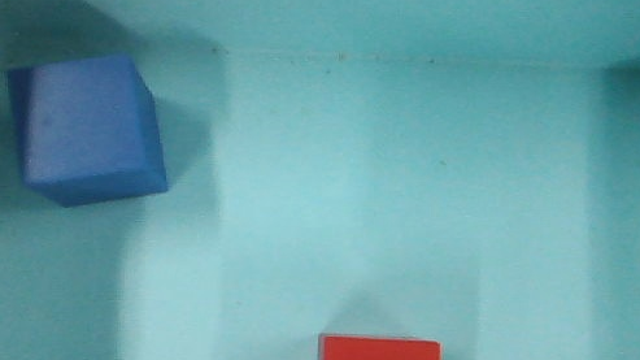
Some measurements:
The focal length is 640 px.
(1) Please work out how wide the blue cube is. In inches, please. Tell me briefly.
Solution: roughly 1.7 inches
(2) What depth would a depth sensor at the camera report for the blue cube? In inches, please. Tell me briefly.
Solution: 7.6 inches.
